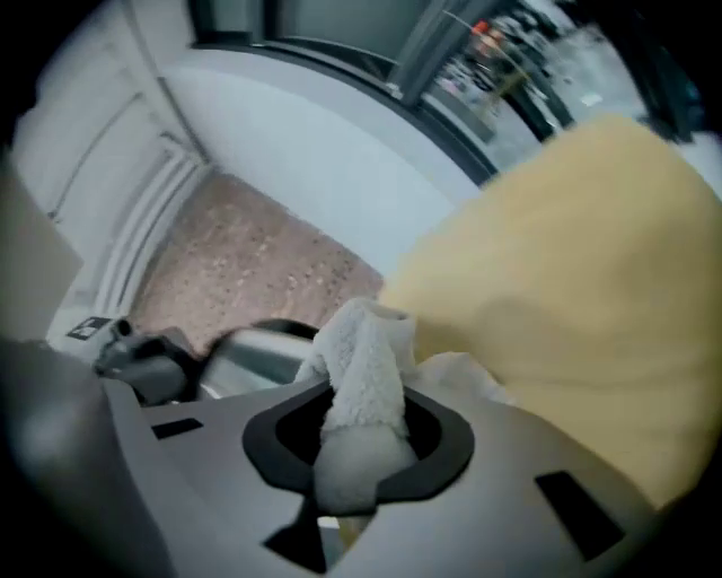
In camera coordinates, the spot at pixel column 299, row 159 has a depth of 75.3 cm.
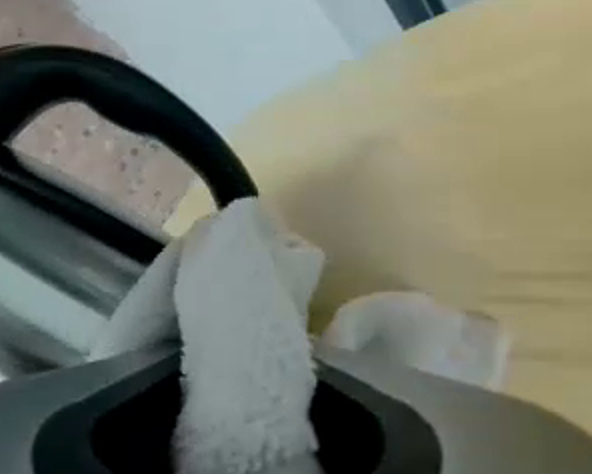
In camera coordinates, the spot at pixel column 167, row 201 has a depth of 146.3 cm.
